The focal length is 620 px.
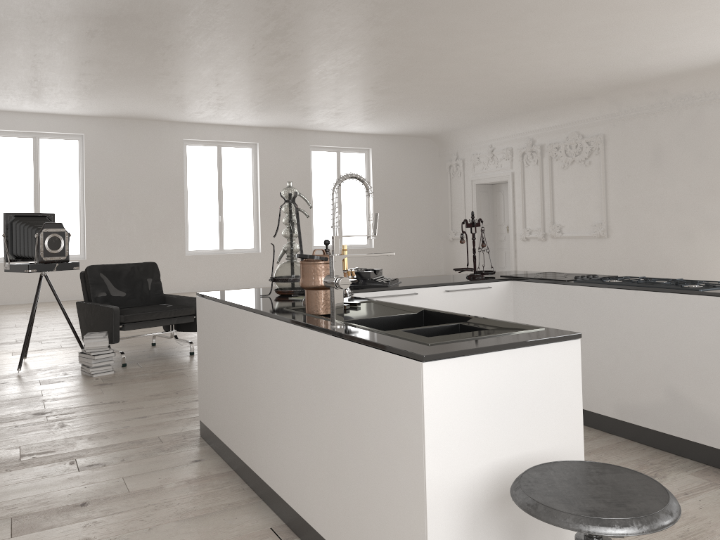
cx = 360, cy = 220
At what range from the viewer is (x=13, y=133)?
1249cm

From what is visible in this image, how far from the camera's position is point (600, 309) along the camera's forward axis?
12.3 feet

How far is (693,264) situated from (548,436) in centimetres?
1051

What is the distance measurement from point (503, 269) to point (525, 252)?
1.59m

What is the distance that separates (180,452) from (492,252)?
13.6 meters

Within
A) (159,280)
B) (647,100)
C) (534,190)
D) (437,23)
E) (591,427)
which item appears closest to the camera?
(591,427)

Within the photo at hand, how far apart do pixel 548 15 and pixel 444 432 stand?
22.6 feet

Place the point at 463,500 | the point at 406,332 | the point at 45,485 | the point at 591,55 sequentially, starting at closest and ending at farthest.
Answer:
the point at 463,500 < the point at 406,332 < the point at 45,485 < the point at 591,55

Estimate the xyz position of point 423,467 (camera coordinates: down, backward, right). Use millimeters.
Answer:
(691, -1738, 178)

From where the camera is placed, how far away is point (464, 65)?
9780 millimetres

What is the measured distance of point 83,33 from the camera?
7.78m

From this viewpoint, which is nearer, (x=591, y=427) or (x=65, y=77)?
(x=591, y=427)

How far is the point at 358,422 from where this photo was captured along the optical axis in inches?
81.4

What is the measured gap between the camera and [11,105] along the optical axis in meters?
11.8

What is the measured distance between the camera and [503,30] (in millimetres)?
8098

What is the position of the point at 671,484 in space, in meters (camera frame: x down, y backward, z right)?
(1.25, -2.95, 1.47)

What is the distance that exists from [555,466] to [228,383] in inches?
80.5

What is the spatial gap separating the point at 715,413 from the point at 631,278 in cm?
107

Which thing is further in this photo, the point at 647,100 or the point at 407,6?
the point at 647,100

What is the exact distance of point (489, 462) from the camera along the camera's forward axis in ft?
6.04

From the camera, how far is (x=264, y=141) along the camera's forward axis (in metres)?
14.9

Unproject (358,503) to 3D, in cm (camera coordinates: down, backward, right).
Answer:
(94, -207, -1)

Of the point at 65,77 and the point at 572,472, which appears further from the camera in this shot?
the point at 65,77
